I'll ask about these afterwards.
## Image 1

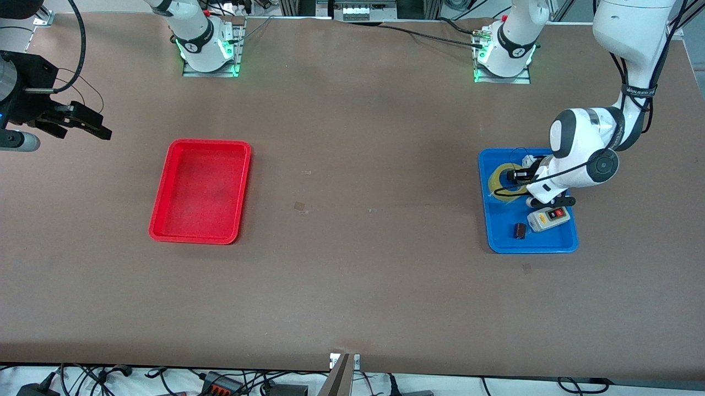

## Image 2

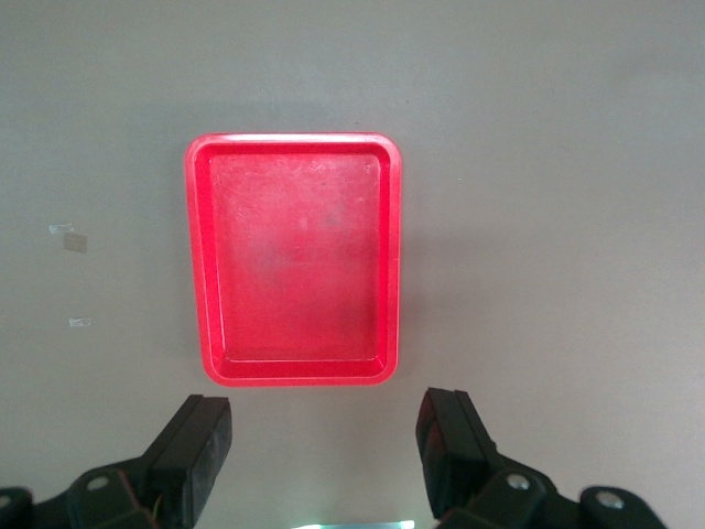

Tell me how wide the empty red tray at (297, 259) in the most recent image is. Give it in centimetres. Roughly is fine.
27 cm
